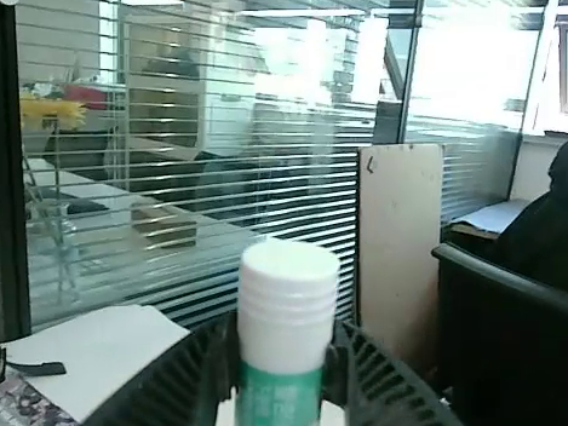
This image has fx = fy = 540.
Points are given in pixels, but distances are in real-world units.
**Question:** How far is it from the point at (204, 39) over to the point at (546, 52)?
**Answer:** 1760 mm

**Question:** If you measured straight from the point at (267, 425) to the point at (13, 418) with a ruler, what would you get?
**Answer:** 471 mm

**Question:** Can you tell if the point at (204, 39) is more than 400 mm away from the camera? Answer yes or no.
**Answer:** Yes

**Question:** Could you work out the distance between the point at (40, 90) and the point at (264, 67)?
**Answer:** 450 mm

